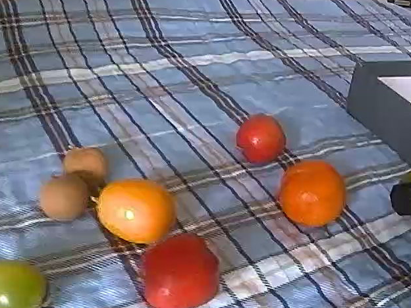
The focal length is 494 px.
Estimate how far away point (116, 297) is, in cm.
22.2
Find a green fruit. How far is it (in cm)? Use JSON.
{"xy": [11, 288], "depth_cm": 19.6}
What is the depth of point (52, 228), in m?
0.251
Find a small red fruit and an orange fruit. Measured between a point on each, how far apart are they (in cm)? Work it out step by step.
Small red fruit: at (259, 137), depth ~ 29.5 cm
Orange fruit: at (136, 208), depth ~ 23.5 cm
Gap across the image ~ 8.5 cm
Depth gap = 29.5 - 23.5 = 6.0 cm
Total distance = sqrt(gap across the image**2 + depth gap**2) = sqrt(8.5**2 + 6.0**2) = 10.4 cm
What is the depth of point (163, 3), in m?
0.457
